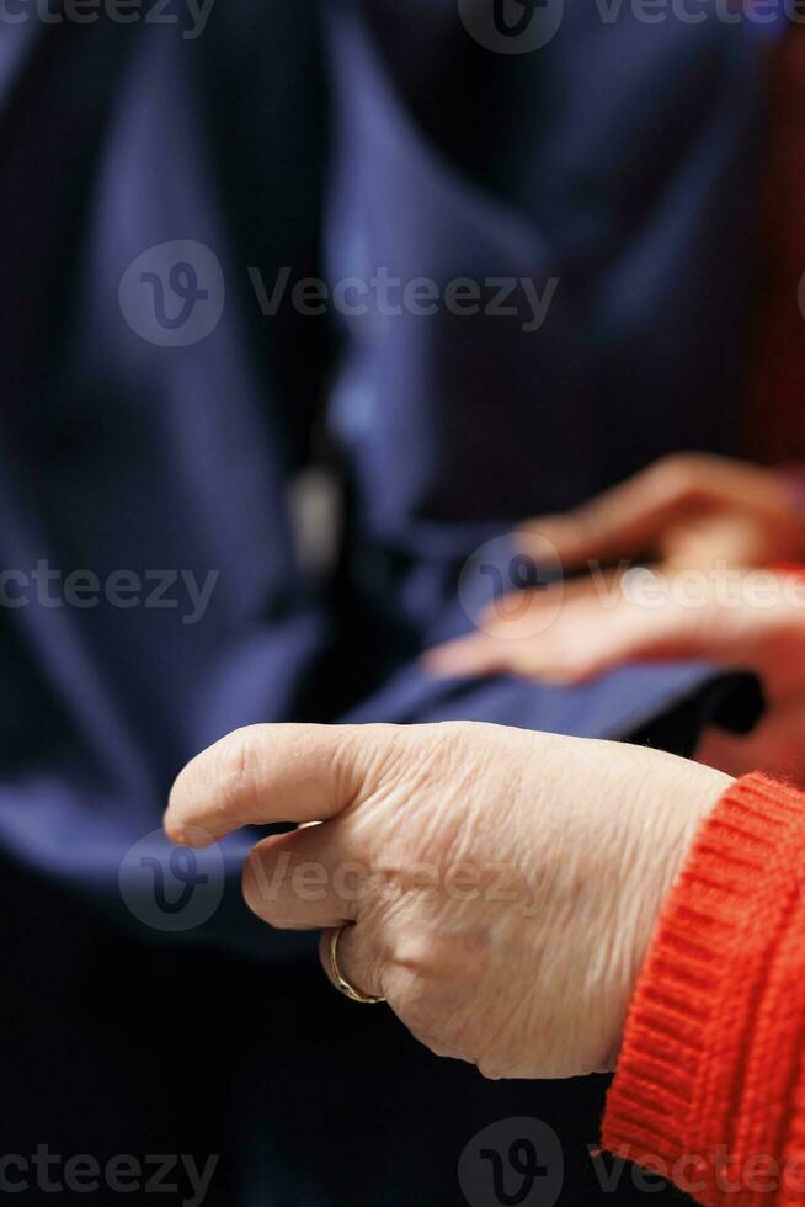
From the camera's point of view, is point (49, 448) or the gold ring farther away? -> point (49, 448)
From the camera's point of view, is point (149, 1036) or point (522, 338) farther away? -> point (522, 338)
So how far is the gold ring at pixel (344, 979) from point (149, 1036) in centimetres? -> 8
